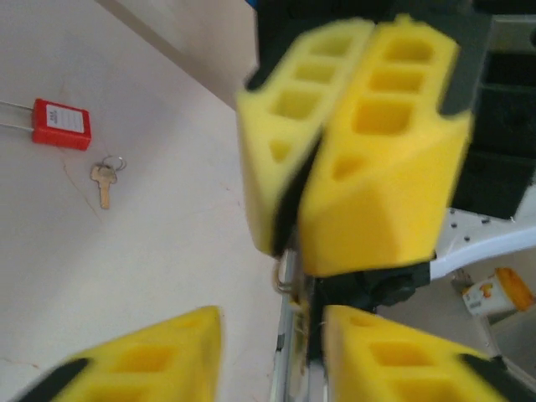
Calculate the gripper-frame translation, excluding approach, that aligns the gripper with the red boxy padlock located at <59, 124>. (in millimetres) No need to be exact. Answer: Left 196 millimetres and up 5 millimetres
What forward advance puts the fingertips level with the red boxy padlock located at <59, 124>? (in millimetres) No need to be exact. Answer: 232 millimetres
